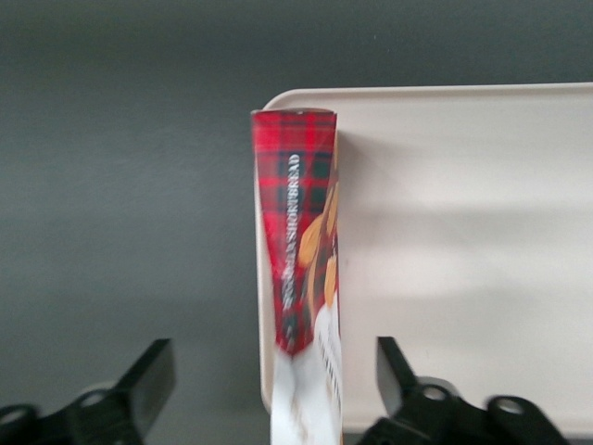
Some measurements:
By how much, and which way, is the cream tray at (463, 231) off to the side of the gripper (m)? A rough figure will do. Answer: Roughly 0.14 m right.
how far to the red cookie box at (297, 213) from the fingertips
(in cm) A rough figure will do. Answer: Something like 6 cm.
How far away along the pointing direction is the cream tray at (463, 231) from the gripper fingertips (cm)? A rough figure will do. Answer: 12 cm or so.
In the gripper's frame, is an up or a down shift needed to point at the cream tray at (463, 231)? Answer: You'd move up.
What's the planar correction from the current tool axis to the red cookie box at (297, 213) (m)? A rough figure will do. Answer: Move 0.01 m right and 0.06 m up.
